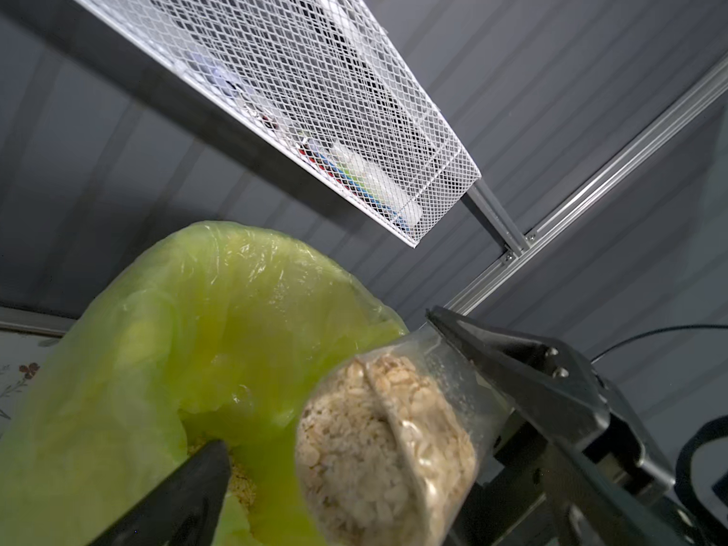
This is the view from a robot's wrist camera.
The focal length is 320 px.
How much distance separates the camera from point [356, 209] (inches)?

18.8 inches

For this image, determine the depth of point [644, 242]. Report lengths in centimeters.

55.0 centimeters

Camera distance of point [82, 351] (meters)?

0.151 meters

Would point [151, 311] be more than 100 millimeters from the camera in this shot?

yes

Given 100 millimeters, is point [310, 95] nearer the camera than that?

no

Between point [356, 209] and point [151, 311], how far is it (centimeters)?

34.2 centimeters

